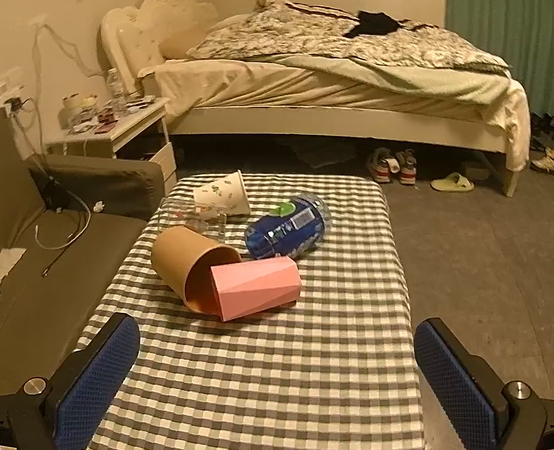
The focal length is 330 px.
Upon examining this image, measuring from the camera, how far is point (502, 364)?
2.484 feet

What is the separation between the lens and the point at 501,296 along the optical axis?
0.96m

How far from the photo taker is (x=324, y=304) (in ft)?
1.27

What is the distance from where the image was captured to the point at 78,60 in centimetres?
119.9

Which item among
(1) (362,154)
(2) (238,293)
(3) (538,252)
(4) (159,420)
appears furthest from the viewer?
(1) (362,154)

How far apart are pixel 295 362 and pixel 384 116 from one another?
130.1 cm

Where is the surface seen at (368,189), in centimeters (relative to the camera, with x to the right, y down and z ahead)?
(16.8, -6.6, 59.3)

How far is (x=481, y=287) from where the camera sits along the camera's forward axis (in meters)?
1.01

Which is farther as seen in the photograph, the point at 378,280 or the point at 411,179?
the point at 411,179

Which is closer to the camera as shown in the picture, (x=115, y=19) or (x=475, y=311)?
(x=475, y=311)

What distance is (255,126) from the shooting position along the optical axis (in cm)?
150.4

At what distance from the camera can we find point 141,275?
43.3 cm

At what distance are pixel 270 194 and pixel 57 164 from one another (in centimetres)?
81.6

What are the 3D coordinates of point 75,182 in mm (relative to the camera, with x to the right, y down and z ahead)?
(-652, -137, 924)

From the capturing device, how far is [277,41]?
4.677 feet

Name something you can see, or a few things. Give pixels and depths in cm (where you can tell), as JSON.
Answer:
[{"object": "brown paper cup", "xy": [187, 262], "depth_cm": 34.2}, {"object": "white patterned paper cup", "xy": [225, 197], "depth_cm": 49.9}, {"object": "checkered table", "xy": [279, 398], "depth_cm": 29.2}, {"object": "pink faceted cup", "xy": [257, 288], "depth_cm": 35.0}, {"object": "clear glass", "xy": [193, 219]}, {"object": "blue cup", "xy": [287, 232], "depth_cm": 41.3}]

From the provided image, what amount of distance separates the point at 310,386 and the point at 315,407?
0.080 ft

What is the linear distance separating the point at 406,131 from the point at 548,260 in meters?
0.88
